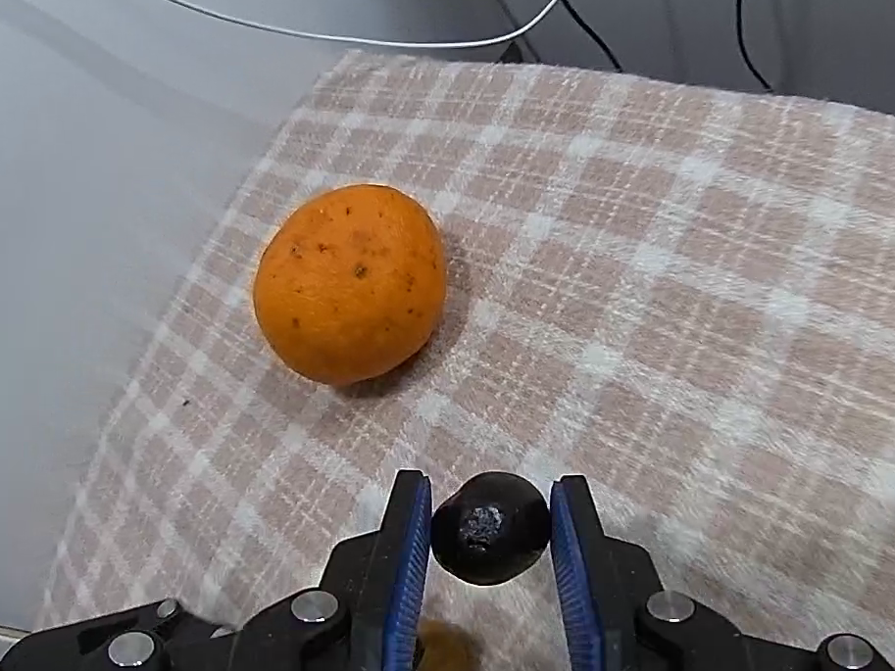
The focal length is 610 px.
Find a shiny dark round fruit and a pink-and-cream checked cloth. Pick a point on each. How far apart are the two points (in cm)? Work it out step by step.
Shiny dark round fruit: at (491, 527), depth ≈ 11.0 cm
Pink-and-cream checked cloth: at (834, 355), depth ≈ 15.3 cm
Difference in the image plane ≈ 10.4 cm
Depth difference = 15.3 − 11.0 = 4.3 cm
Straight-line distance = √(difference in the image plane² + depth difference²) = √(10.4² + 4.3²) = 11.3 cm
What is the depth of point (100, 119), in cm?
26.6
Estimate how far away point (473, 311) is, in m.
0.219
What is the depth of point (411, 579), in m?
0.091
